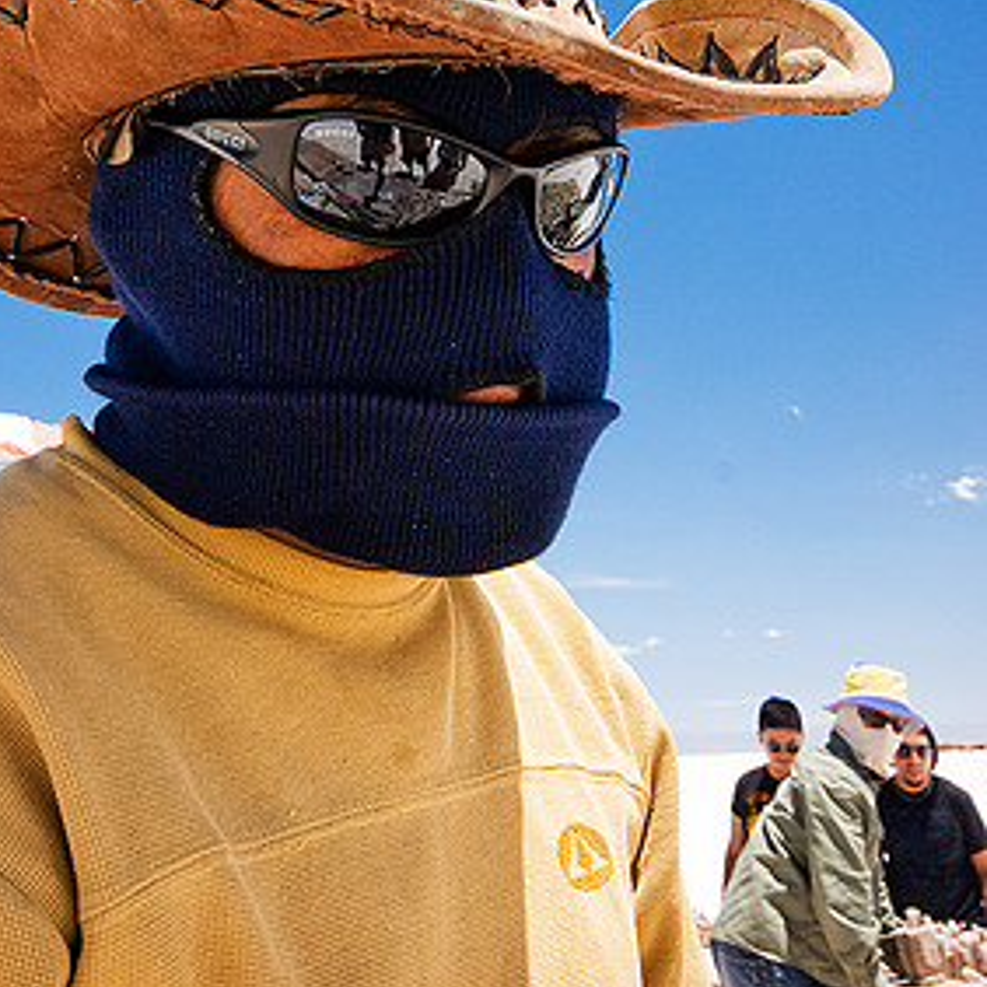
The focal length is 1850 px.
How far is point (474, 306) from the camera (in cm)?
61.6
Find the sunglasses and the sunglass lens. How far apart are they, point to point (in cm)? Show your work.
Sunglasses: at (407, 176), depth ≈ 61.4 cm
Sunglass lens: at (383, 176), depth ≈ 61.1 cm
Gap in the image plane ≈ 0.8 cm
Depth gap = 61.4 - 61.1 = 0.3 cm
Straight-line distance = √(gap in the image plane² + depth gap²) = √(0.8² + 0.3²) = 0.9 cm
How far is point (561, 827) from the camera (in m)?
0.639
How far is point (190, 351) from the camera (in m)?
0.623
